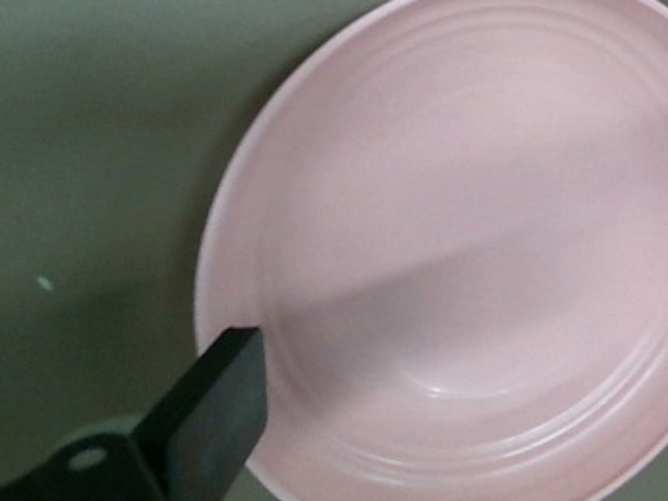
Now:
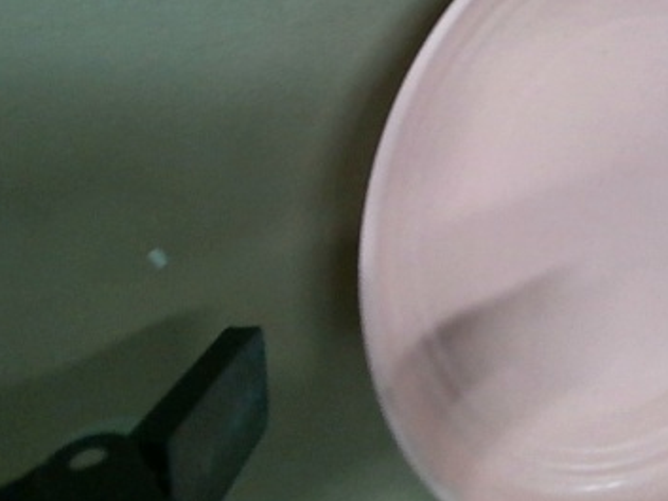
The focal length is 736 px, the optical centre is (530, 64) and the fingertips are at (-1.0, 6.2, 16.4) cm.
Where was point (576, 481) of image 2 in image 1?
[408, 477]
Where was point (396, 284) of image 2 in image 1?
[236, 297]
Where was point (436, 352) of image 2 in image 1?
[281, 351]
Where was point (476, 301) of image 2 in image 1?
[319, 312]
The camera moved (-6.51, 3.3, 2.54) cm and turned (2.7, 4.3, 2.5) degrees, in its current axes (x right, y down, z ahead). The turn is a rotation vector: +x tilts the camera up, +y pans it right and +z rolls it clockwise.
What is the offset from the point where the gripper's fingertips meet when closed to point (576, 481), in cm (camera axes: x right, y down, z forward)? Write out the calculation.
Match in image 1: (408, 477)
Lens distortion: small
With the camera's turn undone = (408, 477) rotated by (-2.7, -4.3, -2.5) degrees = (366, 537)
Disparity in x = 366 - 576 = -210 px
Pixels from centre = 366 - 530 = -164 px
Depth = (focal length × move right - pixels from centre × move ahead) / disparity = (736 × (-6.51) - (-164) × 2.54) / (-210) = (-4791.36 - (-416.56)) / (-210) = -4374.8 / (-210) = 20.8 cm
Right of the camera = (x - centre x) × depth / focal length = (576 - 530) × 20.8 / 736 = 1.3 cm
Down from the camera = (y - centre y) × depth / focal length = (481 - 64) × 20.8 / 736 = 11.8 cm
From the fingertips = (right, down, depth) - fingertips = (1.3, 11.8, 20.8) - (-1.0, 6.2, 16.4) = (2.3, 5.6, 4.4) cm
Between the fingers? no
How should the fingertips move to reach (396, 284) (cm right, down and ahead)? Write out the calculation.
Match in image 1: (236, 297)
Lens distortion: small
With the camera's turn undone = (236, 297) rotated by (-2.7, -4.3, -2.5) degrees = (176, 359)
Disparity in x = 176 - 396 = -220 px
Pixels from centre = 176 - 530 = -354 px
Depth = (focal length × move right - pixels from centre × move ahead) / disparity = (736 × (-6.51) - (-354) × 2.54) / (-220) = (-4791.36 - (-899.16)) / (-220) = -3892.2 / (-220) = 17.7 cm
Right of the camera = (x - centre x) × depth / focal length = (396 - 530) × 17.7 / 736 = -3.2 cm
Down from the camera = (y - centre y) × depth / focal length = (284 - 64) × 17.7 / 736 = 5.3 cm
From the fingertips = (right, down, depth) - fingertips = (-3.2, 5.3, 17.7) - (-1.0, 6.2, 16.4) = (-2.2, -0.9, 1.3) cm
Between the fingers? maybe
